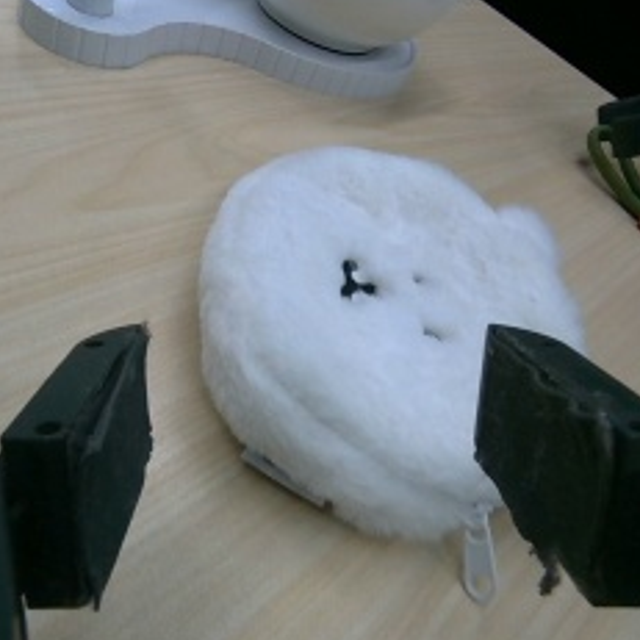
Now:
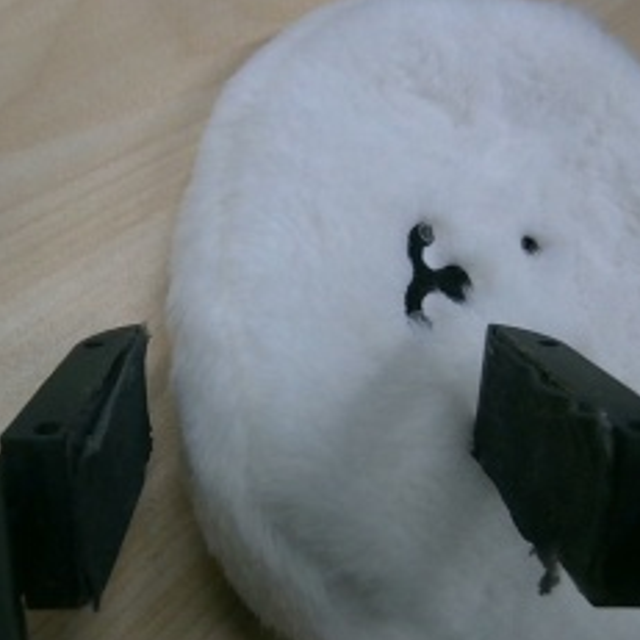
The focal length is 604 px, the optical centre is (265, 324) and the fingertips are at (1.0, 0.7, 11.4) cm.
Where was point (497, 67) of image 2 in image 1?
[394, 189]
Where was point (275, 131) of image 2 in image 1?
[266, 198]
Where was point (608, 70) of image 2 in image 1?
[459, 195]
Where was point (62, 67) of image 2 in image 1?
[135, 174]
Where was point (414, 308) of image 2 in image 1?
[347, 297]
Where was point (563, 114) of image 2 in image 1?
[435, 216]
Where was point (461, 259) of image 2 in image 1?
[375, 279]
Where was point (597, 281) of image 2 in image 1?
[460, 302]
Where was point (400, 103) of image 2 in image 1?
[337, 201]
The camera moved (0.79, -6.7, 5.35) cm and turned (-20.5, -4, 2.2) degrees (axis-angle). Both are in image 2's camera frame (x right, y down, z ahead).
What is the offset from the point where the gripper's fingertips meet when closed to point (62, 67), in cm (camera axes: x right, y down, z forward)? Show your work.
Same point in image 1: (135, 174)
Lens distortion: small
Without the rotation = (135, 174) rotated by (20.5, 4, -2.2) degrees = (149, -80)
Disparity in y = -80 − 67 = -147 px
Pixels from centre = -80 − 324 = -404 px
Depth = (focal length × move down − pixels from centre × move ahead) / disparity = (604 × (-6.7) − (-404) × 5.35) / (-147) = (-4046.8 − (-2161.4)) / (-147) = -1885.4 / (-147) = 12.8 cm
Right of the camera = (x − centre x) × depth / focal length = (62 − 265) × 12.8 / 604 = -4.3 cm
Down from the camera = (y − centre y) × depth / focal length = (67 − 324) × 12.8 / 604 = -5.4 cm
From the fingertips = (right, down, depth) − fingertips = (-4.3, -5.4, 12.8) − (1.0, 0.7, 11.4) = (-5.3, -6.1, 1.4) cm
Between the fingers? no
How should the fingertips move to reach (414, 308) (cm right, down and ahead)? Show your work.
Same point in image 1: (347, 297)
Lens distortion: small
Without the rotation = (347, 297) rotated by (20.5, 4, -2.2) degrees = (394, 60)
Disparity in y = 60 − 308 = -248 px
Pixels from centre = 60 − 324 = -264 px
Depth = (focal length × move down − pixels from centre × move ahead) / disparity = (604 × (-6.7) − (-264) × 5.35) / (-248) = (-4046.8 − (-1412.4)) / (-248) = -2634.4 / (-248) = 10.6 cm
Right of the camera = (x − centre x) × depth / focal length = (414 − 265) × 10.6 / 604 = 2.6 cm
Down from the camera = (y − centre y) × depth / focal length = (308 − 324) × 10.6 / 604 = -0.3 cm
From the fingertips = (right, down, depth) − fingertips = (2.6, -0.3, 10.6) − (1.0, 0.7, 11.4) = (1.6, -1.0, -0.8) cm
Between the fingers? maybe
